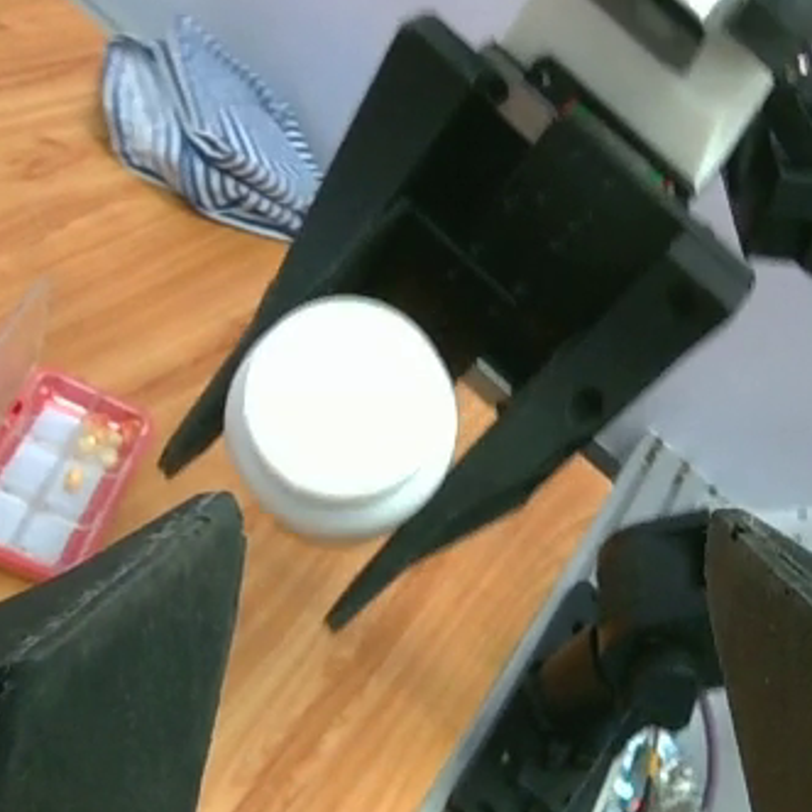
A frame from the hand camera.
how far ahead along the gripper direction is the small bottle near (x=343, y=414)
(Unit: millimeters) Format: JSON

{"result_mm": 33}

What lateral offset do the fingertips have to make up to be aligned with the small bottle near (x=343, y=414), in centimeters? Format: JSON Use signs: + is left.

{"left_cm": 2.4}

